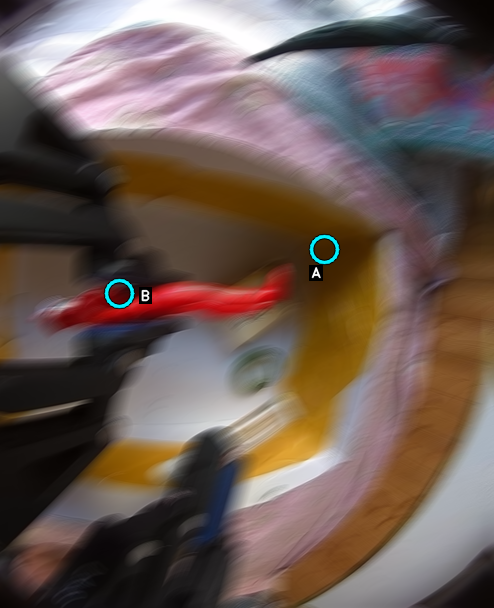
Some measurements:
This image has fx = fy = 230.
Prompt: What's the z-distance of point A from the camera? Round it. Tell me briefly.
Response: Around 23 cm.

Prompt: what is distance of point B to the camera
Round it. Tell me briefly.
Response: I'd estimate 10 cm.

